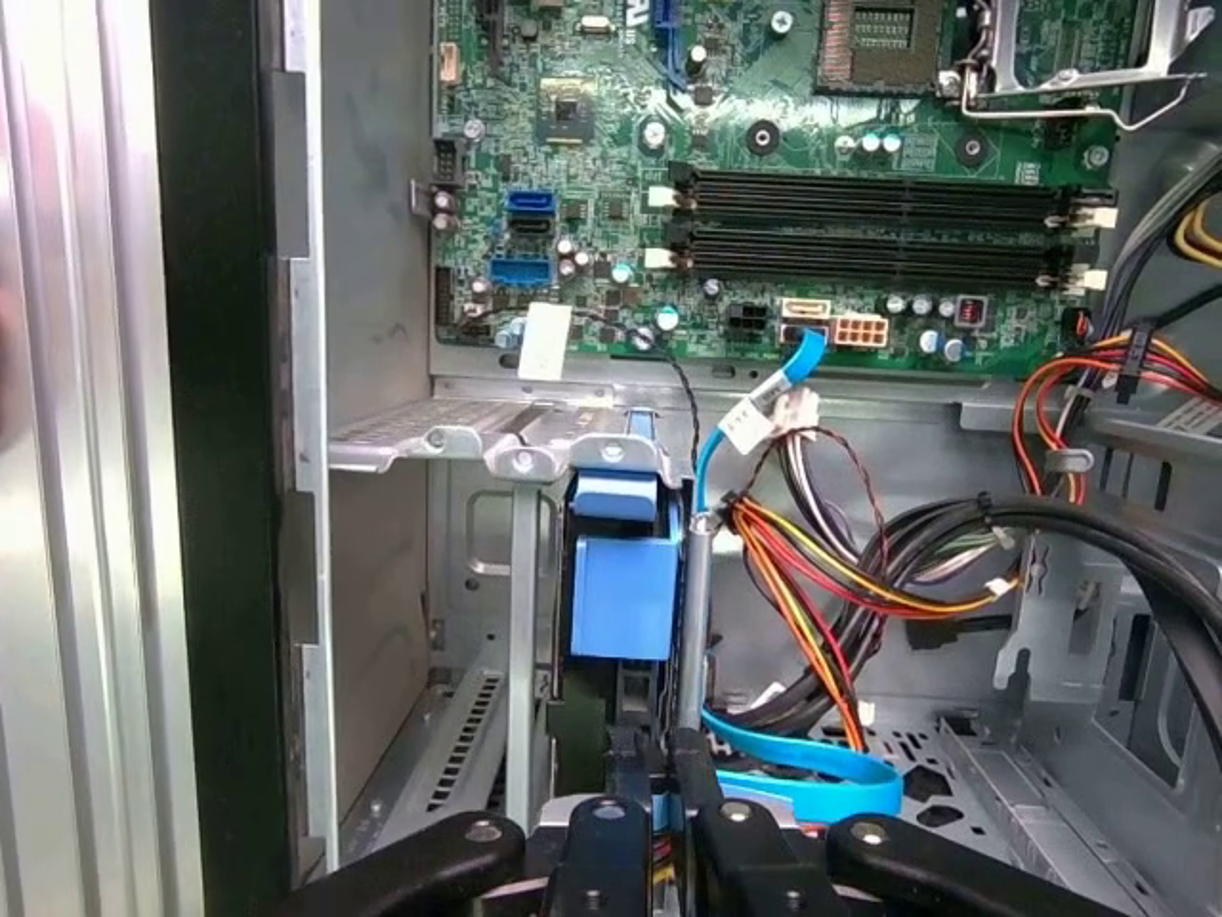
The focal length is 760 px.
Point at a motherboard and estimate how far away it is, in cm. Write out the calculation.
Position in the image: (722, 176)
Edges: (433, 170), (1109, 192)
Size in pixels = sqrt((1109 - 433)^2 + (192 - 170)^2) = 676 px
Physical size: about 23.9 cm
Distance from the camera = focal length * physical size / size in pixels = 760 * 23.9 / 676 = 26.9 cm
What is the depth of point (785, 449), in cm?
28.8
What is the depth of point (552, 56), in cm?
27.1
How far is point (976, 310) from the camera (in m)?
0.275
